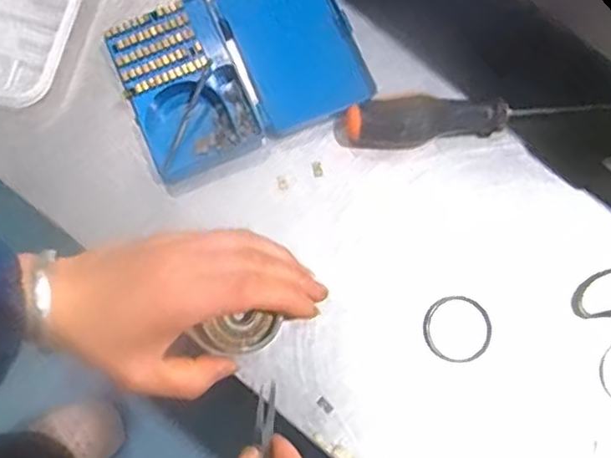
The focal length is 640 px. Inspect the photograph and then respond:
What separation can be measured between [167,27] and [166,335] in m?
0.193

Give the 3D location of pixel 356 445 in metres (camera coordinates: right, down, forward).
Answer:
(0.030, 0.129, 0.385)

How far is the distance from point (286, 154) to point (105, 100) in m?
0.124

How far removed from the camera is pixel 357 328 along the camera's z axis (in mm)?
398

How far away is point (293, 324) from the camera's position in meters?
0.397

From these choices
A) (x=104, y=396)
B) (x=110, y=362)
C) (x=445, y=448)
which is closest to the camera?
(x=110, y=362)

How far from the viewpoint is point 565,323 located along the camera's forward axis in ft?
1.320

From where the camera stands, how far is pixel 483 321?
0.399 metres

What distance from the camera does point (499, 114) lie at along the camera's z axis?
0.411 metres

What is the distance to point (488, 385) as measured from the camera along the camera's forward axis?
1.293ft

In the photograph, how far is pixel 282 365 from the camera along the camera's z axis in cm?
39.1

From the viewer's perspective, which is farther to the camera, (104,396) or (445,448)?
(104,396)

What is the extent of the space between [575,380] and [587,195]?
0.385 feet

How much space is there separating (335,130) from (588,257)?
0.179 m

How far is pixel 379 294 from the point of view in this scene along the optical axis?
1.322 feet

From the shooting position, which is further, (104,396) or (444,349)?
(104,396)

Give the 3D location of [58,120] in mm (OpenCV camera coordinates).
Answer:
(-162, -71, 418)

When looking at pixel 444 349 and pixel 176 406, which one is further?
pixel 176 406

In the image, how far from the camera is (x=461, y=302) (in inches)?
15.87

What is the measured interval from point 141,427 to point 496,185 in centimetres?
83.1

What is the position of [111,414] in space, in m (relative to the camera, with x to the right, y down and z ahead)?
(-0.318, 0.303, 1.048)

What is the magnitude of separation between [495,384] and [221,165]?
0.217 meters

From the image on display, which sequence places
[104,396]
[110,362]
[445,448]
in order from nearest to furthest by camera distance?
1. [110,362]
2. [445,448]
3. [104,396]
